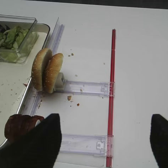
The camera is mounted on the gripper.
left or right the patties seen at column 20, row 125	left
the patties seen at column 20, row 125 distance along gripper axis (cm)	13.5
